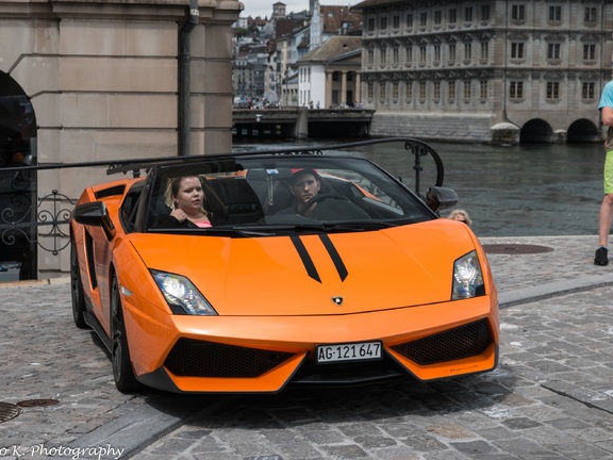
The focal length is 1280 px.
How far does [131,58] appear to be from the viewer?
47.5 feet

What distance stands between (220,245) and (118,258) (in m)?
0.59

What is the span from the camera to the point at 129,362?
6165 mm

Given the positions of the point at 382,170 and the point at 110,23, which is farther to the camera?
the point at 110,23

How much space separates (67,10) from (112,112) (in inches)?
48.6

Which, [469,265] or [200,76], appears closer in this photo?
[469,265]

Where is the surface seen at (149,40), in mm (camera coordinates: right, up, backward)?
(-1780, 2142, -14526)

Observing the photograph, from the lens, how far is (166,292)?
19.0 ft

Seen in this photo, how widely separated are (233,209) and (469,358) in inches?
59.6

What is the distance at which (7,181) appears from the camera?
1406 cm

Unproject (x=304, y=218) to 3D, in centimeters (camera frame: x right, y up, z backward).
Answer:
(-1, 6, -661)

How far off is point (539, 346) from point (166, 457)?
10.2 ft

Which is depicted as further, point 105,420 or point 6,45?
point 6,45

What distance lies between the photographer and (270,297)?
5725mm

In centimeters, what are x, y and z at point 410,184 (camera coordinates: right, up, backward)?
(429, 187, -5283)

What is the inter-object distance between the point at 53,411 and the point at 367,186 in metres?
2.15

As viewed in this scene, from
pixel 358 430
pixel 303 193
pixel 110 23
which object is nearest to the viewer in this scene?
pixel 358 430

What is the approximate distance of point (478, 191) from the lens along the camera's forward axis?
5465 centimetres

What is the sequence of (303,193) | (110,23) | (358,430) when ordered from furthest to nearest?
(110,23), (303,193), (358,430)

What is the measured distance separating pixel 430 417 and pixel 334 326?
642 mm

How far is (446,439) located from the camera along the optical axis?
5.37m

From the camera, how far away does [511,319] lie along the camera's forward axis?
28.1ft

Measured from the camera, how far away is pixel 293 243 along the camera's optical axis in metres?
6.22
